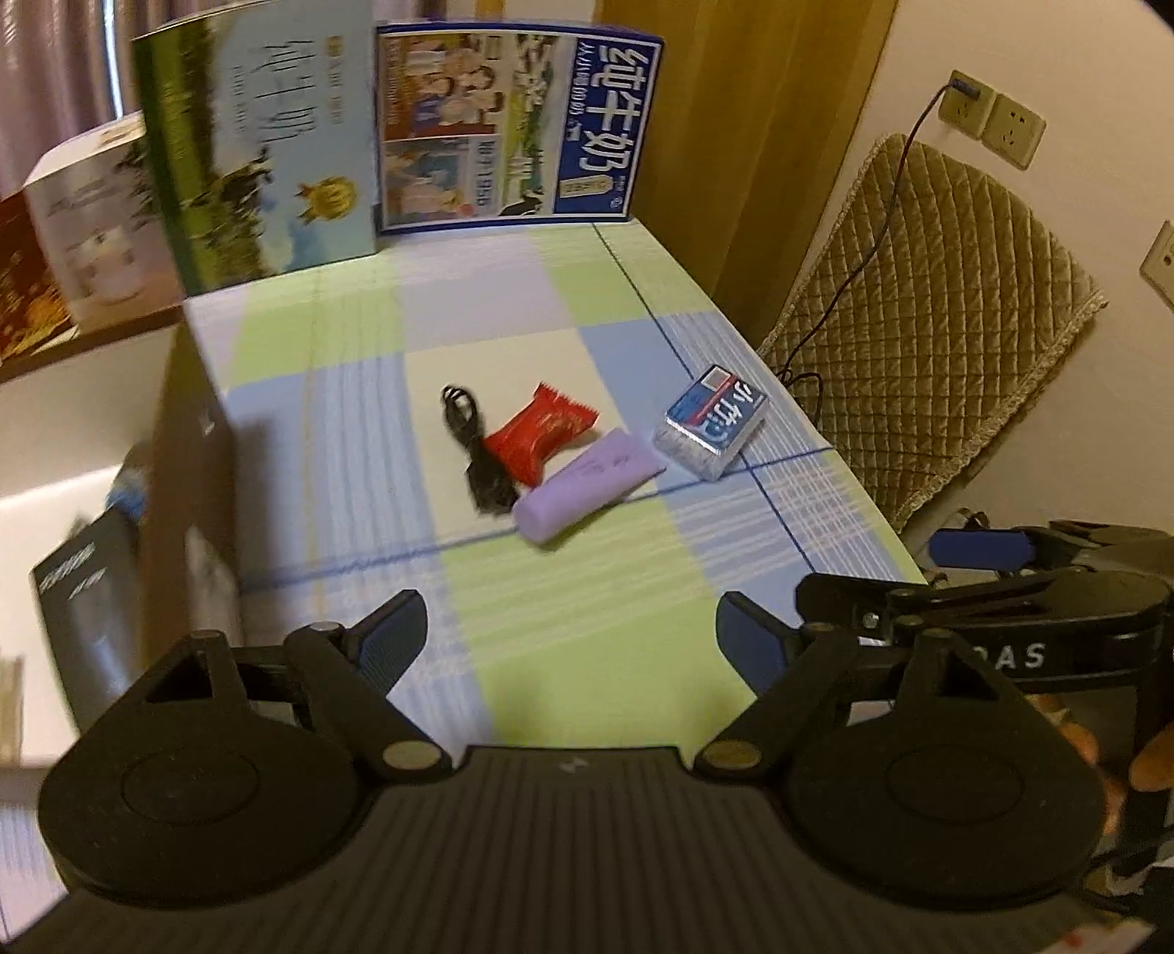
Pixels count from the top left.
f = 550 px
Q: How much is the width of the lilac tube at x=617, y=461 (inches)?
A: 1.3 in
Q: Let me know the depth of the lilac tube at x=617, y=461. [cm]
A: 35.3 cm
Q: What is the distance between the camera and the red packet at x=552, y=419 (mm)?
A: 352 mm
